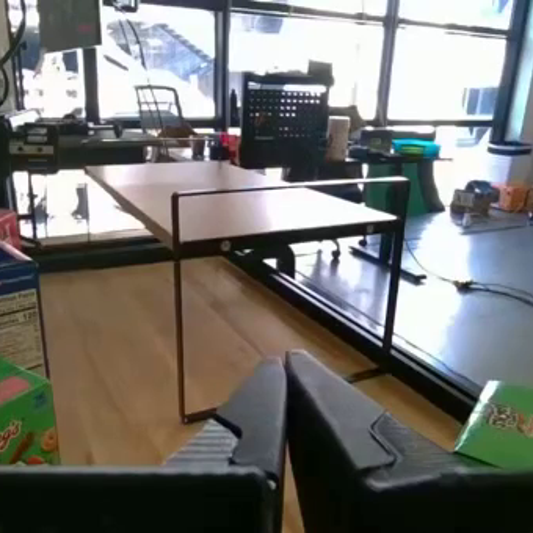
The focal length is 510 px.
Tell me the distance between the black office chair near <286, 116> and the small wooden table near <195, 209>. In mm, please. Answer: 2175 mm
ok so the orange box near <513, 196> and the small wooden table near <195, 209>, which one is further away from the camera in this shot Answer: The orange box
